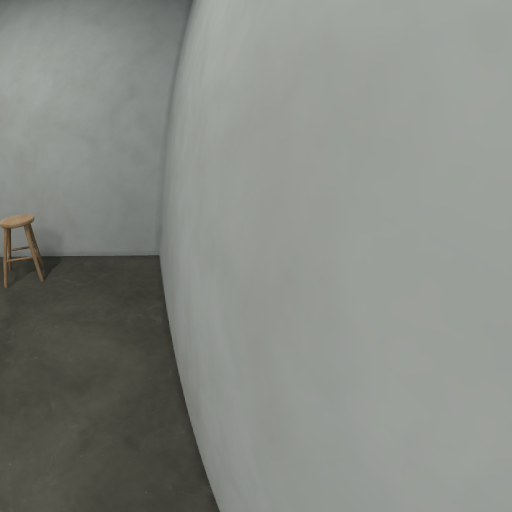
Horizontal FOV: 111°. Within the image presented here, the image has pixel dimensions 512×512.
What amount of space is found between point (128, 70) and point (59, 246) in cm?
159.9

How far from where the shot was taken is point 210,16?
0.565 meters

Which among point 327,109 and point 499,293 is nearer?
point 499,293

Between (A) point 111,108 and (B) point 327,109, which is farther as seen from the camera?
(A) point 111,108

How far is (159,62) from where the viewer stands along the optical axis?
5.420 feet

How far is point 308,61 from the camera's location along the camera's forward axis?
0.161 m

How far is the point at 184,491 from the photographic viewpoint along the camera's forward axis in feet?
1.872

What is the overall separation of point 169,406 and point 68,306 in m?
0.962

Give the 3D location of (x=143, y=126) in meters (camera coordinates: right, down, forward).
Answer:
(-0.905, -1.042, 1.828)

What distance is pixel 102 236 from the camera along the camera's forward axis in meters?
2.026

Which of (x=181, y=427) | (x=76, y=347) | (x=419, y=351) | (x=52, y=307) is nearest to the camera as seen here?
(x=419, y=351)

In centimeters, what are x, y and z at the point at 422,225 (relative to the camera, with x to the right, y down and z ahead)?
(7.0, -1.3, 9.5)

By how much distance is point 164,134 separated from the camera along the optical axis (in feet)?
6.298

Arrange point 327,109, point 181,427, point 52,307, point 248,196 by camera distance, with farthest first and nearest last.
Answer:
point 52,307
point 181,427
point 248,196
point 327,109

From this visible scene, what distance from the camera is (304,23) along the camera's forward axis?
15.9 cm

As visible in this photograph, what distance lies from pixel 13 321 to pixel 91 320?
522 mm

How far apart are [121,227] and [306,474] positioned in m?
2.288

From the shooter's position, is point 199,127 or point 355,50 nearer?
point 355,50

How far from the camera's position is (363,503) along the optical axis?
0.342 ft

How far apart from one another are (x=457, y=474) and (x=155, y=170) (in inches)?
90.32

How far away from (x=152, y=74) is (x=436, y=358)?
237.0 cm

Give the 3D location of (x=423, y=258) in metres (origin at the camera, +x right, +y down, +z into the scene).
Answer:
(0.070, 0.001, 0.095)

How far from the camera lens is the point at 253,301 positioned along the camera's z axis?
26.5cm
